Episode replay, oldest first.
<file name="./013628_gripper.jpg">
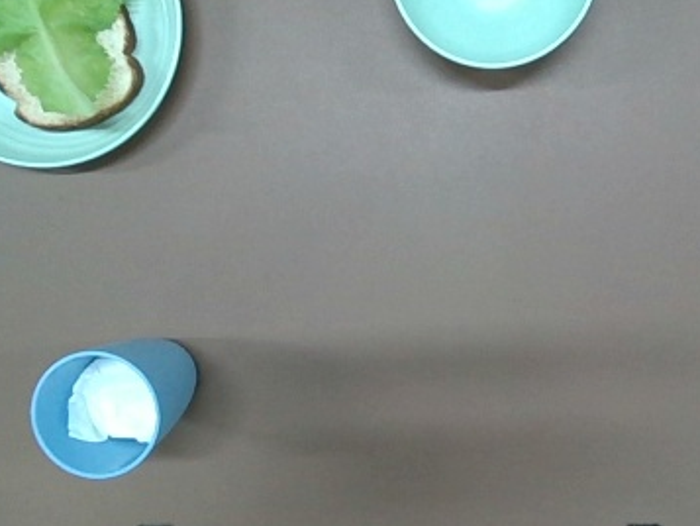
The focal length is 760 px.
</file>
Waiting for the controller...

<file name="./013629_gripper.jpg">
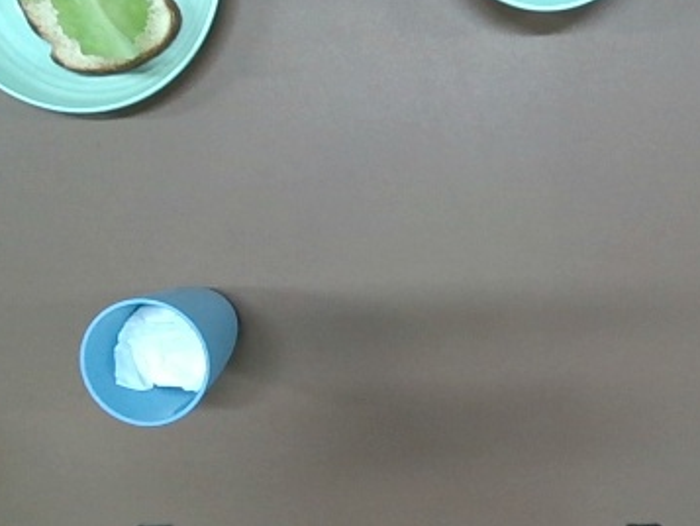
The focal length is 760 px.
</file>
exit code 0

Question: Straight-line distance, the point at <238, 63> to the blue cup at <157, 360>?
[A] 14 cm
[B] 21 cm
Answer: B

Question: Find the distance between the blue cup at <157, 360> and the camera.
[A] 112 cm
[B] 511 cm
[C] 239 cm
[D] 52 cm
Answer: D

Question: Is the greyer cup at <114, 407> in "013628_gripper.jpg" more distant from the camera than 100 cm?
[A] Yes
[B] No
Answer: B

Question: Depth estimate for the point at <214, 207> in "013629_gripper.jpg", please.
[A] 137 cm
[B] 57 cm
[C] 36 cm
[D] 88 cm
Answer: B

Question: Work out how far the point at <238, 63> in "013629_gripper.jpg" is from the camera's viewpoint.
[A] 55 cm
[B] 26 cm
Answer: A

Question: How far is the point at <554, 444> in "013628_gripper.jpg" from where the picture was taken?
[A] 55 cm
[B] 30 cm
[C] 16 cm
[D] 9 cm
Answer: A

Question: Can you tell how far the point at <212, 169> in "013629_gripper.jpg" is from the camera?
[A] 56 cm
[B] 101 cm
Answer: A

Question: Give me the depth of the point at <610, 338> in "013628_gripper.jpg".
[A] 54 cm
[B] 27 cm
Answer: A

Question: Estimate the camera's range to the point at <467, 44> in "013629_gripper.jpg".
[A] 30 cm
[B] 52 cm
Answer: B

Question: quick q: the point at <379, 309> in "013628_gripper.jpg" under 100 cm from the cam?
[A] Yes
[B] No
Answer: A

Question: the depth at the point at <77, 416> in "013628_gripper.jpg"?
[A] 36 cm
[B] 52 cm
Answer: B

